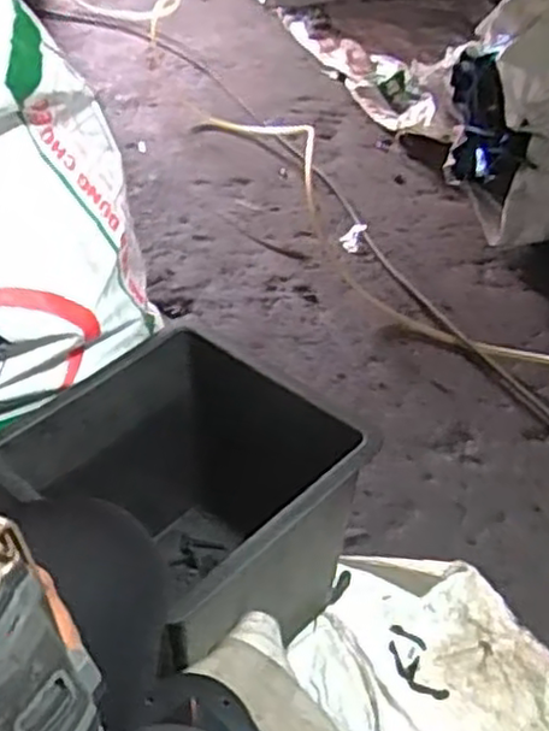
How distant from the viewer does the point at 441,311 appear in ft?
4.074

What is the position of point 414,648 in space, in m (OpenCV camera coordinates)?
(0.140, 0.284, 0.823)

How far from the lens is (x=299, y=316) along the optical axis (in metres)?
1.250

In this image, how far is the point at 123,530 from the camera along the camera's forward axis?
20.46 inches

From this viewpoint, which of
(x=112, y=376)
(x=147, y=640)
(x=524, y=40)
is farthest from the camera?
(x=524, y=40)

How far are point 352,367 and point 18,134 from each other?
1.943 feet

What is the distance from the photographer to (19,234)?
0.714 m

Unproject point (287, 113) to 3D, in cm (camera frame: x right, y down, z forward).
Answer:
(2.5, -53.9, 182.3)

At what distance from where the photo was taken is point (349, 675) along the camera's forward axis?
2.609 feet

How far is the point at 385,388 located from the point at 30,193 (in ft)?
1.879

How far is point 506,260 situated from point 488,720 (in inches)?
31.68

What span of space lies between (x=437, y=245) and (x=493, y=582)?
0.686 metres

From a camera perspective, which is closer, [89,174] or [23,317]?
[23,317]

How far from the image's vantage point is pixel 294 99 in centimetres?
185.8

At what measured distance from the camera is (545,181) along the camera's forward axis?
4.246 feet

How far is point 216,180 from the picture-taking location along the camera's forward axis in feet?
5.152

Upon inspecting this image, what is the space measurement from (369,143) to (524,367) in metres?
0.725

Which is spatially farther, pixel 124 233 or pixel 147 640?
pixel 124 233

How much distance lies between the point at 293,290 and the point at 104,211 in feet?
1.787

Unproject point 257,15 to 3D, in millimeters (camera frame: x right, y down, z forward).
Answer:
(-50, -937, 2283)

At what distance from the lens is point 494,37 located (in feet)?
4.254

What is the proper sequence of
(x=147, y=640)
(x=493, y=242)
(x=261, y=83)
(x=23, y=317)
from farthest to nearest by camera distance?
(x=261, y=83) → (x=493, y=242) → (x=23, y=317) → (x=147, y=640)
